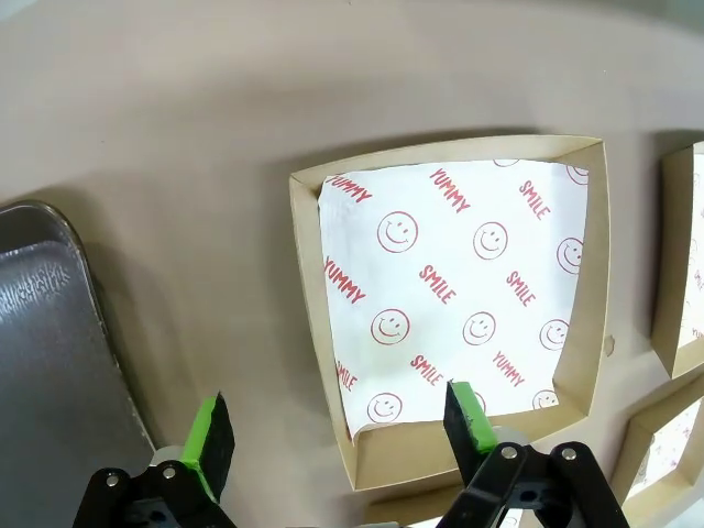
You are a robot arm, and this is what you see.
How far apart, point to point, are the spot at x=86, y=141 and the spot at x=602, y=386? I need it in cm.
32.7 cm
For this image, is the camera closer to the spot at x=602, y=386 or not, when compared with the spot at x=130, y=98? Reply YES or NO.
NO
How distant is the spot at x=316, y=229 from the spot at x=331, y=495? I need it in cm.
15.7 cm
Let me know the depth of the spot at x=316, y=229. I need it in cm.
16.6 cm
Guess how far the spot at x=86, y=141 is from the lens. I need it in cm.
14.6 cm
